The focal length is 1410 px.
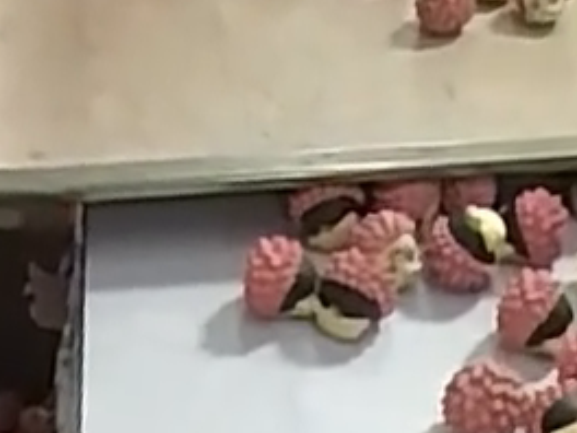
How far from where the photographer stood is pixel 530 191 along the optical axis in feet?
1.248

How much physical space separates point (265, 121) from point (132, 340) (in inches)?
4.04

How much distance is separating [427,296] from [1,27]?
20.2 cm

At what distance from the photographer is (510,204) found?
39.9cm

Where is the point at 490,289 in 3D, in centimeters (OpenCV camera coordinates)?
(5.4, 2.0, 37.6)

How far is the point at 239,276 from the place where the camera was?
38.8cm

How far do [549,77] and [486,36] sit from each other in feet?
0.124

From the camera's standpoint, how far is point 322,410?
0.341m

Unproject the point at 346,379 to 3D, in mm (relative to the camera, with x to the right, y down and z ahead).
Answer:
(14, 40, 350)

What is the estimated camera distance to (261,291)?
14.24 inches

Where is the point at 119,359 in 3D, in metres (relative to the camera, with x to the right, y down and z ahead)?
(-0.042, 0.036, 0.357)

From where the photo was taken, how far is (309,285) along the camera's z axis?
0.362 m

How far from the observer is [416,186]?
1.284 feet

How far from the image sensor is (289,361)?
0.358m

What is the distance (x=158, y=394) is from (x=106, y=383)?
0.013m

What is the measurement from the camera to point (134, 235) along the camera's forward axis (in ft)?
1.294

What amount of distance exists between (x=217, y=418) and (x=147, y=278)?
58 mm

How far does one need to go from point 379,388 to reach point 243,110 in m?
0.124
